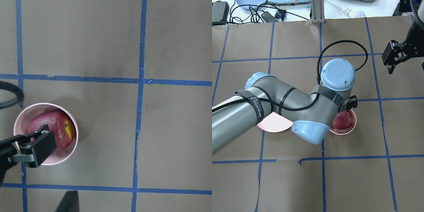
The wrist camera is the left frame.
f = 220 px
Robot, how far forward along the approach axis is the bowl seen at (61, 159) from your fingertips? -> The gripper's remaining advance to be level with the bowl seen at (61, 159) is 25.1 cm.
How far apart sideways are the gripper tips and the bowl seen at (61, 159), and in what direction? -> The arm's lateral step to align the jaws with the bowl seen at (61, 159) is 14.0 cm to the left.
